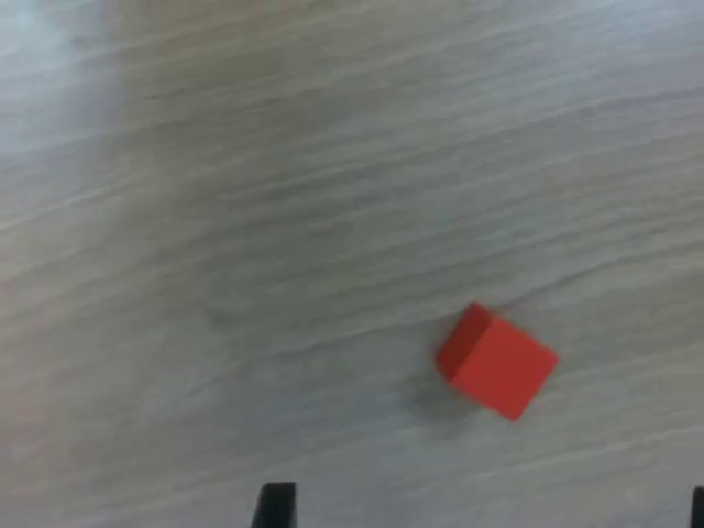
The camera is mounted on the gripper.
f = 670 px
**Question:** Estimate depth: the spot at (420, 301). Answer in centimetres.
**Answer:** 23.0

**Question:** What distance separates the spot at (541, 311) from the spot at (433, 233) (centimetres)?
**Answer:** 4.7

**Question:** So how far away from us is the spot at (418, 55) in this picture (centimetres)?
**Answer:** 21.8

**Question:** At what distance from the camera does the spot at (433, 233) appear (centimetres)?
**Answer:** 22.7

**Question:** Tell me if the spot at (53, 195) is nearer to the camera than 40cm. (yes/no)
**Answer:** Yes

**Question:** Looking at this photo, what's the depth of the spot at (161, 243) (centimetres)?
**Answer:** 22.0

